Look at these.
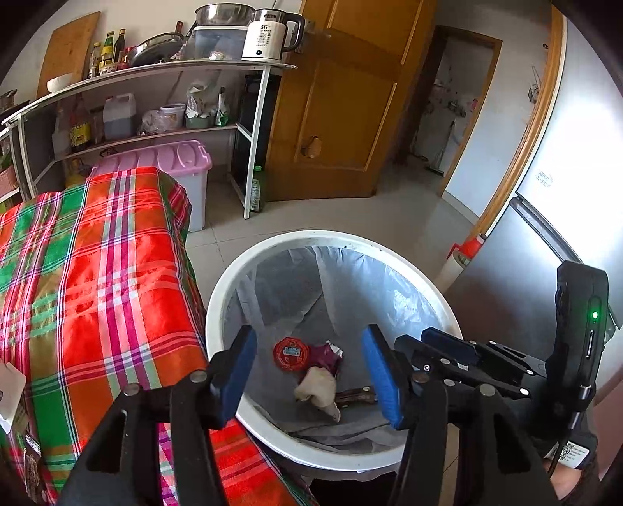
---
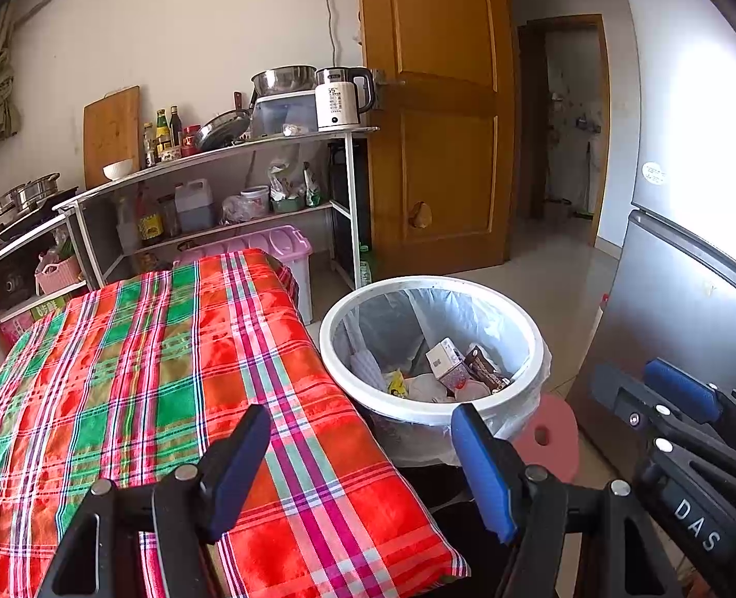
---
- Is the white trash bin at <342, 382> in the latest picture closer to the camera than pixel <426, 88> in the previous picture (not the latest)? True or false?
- True
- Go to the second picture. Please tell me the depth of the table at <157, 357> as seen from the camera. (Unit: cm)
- 30.5cm
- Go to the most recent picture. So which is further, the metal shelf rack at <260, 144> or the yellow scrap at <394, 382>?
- The metal shelf rack
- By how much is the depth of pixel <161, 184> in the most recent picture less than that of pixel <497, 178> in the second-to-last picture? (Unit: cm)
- 49.4cm
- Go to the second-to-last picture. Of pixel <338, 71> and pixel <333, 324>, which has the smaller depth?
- Pixel <333, 324>
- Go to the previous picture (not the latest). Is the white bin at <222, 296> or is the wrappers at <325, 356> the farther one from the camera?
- The wrappers
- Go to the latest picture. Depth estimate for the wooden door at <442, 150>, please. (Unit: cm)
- 126.6cm
